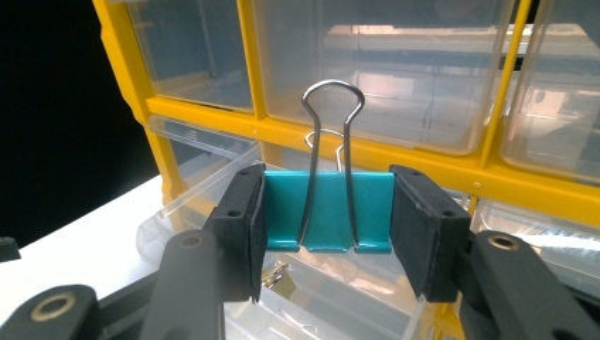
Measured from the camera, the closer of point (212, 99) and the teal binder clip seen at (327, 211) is the teal binder clip seen at (327, 211).
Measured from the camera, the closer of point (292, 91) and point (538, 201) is point (538, 201).
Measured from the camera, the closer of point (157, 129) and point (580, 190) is point (580, 190).
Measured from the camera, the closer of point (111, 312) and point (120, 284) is point (111, 312).
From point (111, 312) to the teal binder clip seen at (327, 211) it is 6.1 cm.
